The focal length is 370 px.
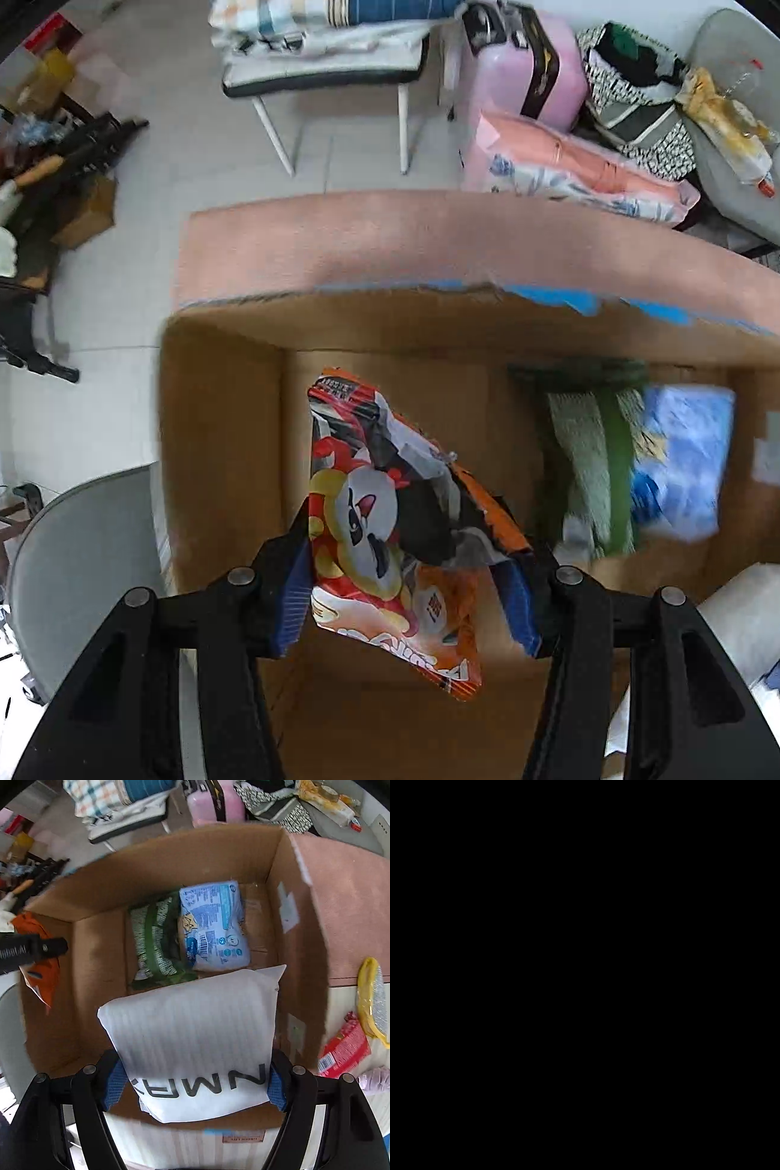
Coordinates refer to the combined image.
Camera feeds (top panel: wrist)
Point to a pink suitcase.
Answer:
(520, 72)

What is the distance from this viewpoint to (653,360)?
0.588 ft

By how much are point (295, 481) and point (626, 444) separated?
18.8 centimetres

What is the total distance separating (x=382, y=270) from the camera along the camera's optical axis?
219mm

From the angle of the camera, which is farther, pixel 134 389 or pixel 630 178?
pixel 134 389

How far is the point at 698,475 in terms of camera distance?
0.509 feet

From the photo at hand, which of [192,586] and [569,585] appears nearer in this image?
[569,585]

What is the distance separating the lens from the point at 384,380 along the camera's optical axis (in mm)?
208

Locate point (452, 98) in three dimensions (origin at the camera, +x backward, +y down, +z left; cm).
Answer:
(-83.3, -87.5, -17.8)

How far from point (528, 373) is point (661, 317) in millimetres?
98

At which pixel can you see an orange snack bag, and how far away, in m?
(395, 528), 0.089 m

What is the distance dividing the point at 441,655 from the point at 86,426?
4.935ft

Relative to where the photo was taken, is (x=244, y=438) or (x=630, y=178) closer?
(x=244, y=438)

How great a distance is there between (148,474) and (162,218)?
3.818 ft

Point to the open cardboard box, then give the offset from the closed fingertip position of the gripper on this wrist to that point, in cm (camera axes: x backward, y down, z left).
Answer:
(220, 445), offset (-1.8, -1.8, 7.8)

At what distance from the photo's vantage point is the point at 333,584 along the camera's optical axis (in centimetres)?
8.8

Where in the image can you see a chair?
[322, 67]

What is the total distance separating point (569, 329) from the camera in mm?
128

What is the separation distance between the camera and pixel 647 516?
17.6 cm

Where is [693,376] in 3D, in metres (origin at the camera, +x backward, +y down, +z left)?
(-0.189, -0.013, -0.207)

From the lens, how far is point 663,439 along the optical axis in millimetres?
171
